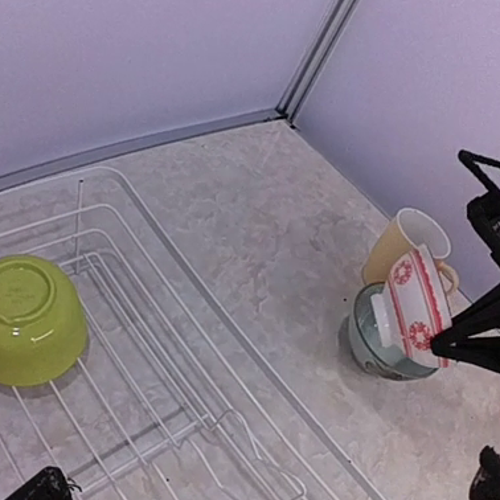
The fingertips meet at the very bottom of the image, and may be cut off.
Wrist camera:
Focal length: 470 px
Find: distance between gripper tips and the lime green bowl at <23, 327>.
0.277 m

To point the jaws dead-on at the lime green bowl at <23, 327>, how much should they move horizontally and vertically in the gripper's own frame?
0.176 m left, 0.090 m down

